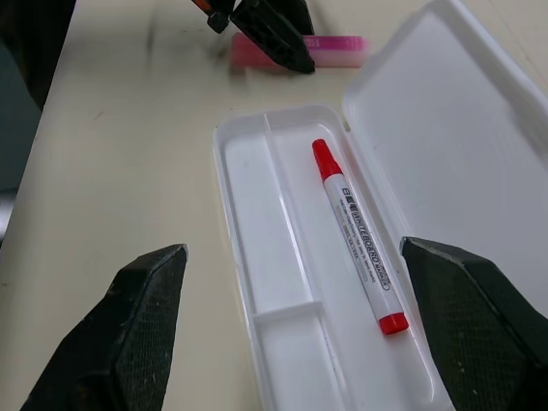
Estimate the camera's range to the spot at [99, 128].
=> 27.2 centimetres
Estimate the camera's range to the spot at [271, 339].
=> 19.9 centimetres
What is the distance between the camera and the spot at [487, 54]?
=> 18.1 centimetres
